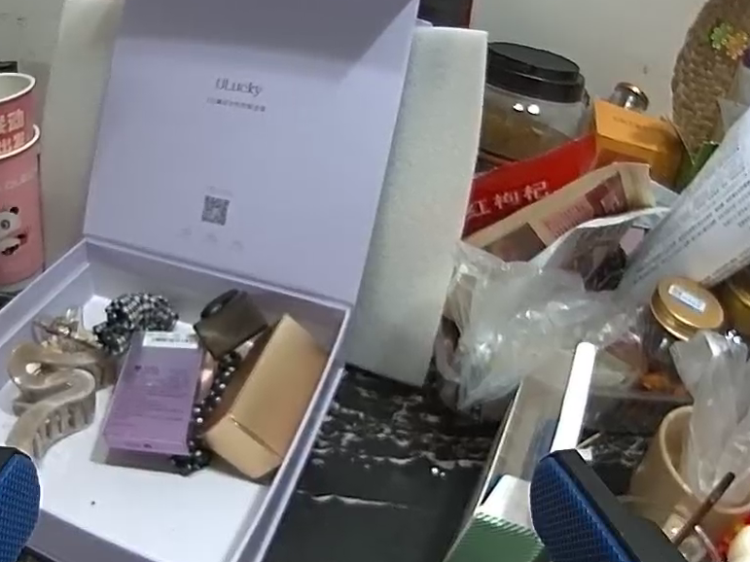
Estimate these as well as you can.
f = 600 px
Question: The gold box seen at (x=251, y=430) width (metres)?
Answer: About 0.049 m.

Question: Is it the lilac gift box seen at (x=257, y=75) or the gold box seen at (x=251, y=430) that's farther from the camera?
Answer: The lilac gift box.

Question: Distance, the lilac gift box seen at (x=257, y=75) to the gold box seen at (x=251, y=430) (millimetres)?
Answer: About 239 mm.

